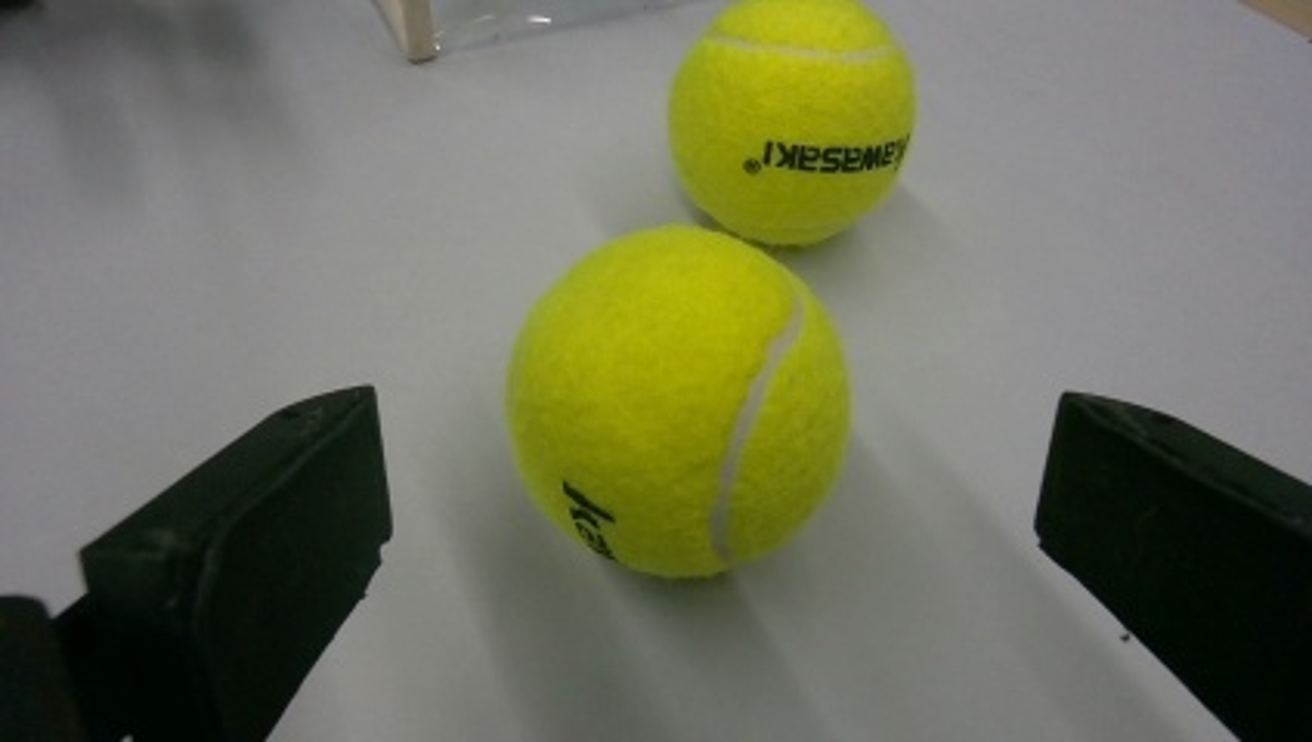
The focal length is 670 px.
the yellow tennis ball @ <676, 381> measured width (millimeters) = 61
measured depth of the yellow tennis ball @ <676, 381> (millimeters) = 103
